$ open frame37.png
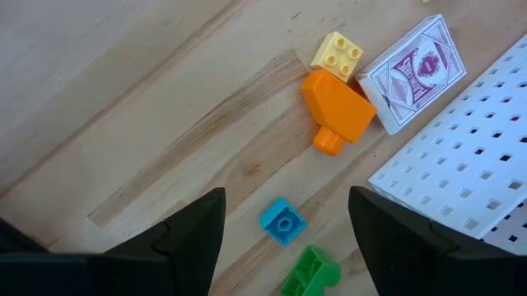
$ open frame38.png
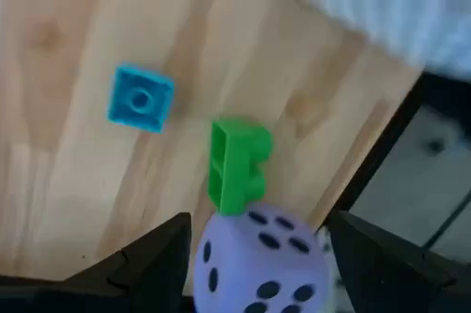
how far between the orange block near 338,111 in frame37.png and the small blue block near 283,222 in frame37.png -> approximately 11.4cm
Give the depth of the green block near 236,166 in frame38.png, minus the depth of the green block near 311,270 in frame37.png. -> -7.1cm
